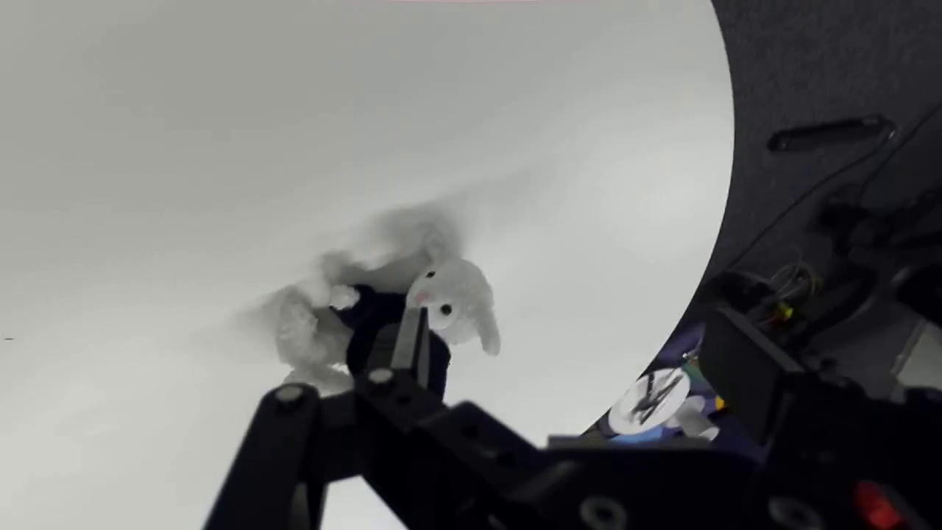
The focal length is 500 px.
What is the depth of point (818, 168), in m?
1.793
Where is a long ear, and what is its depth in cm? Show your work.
Pixel: (486, 322)
Opposite edges: (481, 308), (495, 355)
Size in pixels = sqrt((495 - 481)^2 + (355 - 308)^2) = 49 px
Real size: about 5.8 cm
Depth = focal length * real size / size in pixels = 500 * 5.8 / 49 = 59.2 cm
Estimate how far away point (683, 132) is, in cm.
67.7
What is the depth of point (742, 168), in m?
1.682
